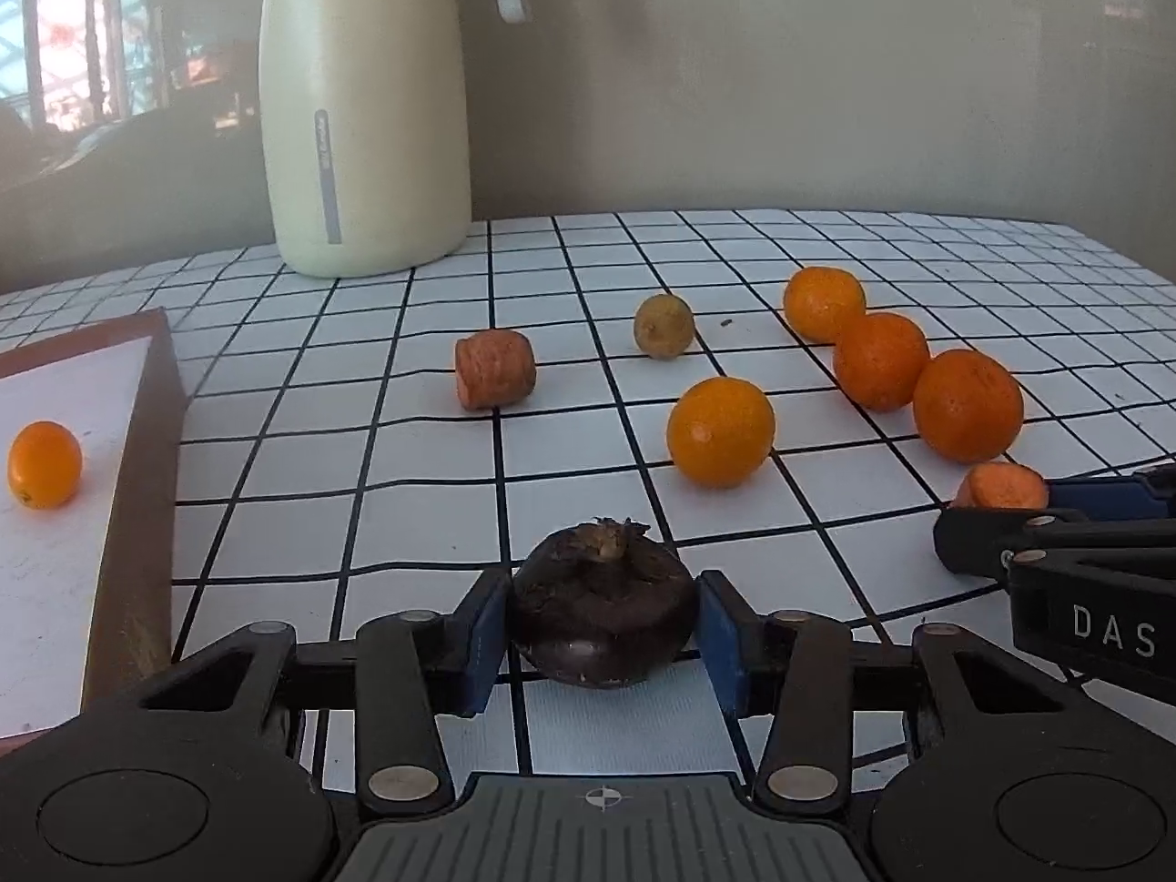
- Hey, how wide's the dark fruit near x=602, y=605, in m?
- 0.038 m.
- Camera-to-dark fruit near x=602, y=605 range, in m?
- 0.134 m.
